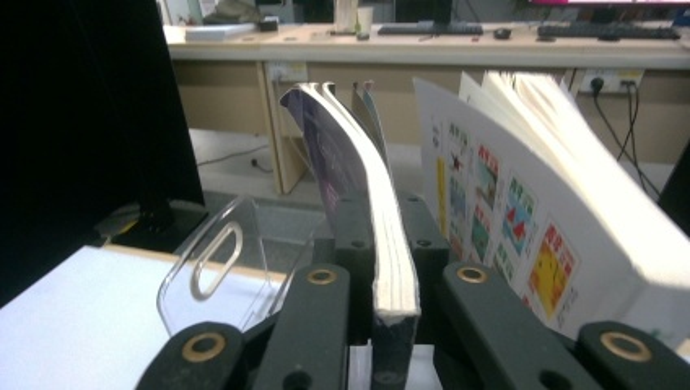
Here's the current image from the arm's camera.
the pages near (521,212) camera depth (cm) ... 15
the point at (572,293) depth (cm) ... 11
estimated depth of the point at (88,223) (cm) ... 142
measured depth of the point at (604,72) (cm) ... 119
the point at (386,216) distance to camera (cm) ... 9
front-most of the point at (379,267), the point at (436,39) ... point at (379,267)
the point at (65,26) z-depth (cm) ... 115
